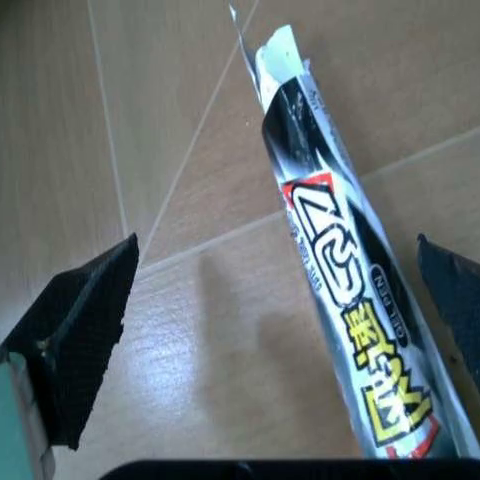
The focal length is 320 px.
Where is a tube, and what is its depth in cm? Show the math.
Pixel: (351, 289)
Edge pixels: (307, 277), (388, 241)
Size in the image = √((388 − 307)² + (277 − 241)²) = 89 px
Real size ≈ 3.5 cm
Depth = focal length × real size ÷ size in the image = 320 × 3.5 ÷ 89 = 12.6 cm
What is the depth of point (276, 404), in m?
0.158
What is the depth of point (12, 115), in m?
0.193
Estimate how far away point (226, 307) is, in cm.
16.9
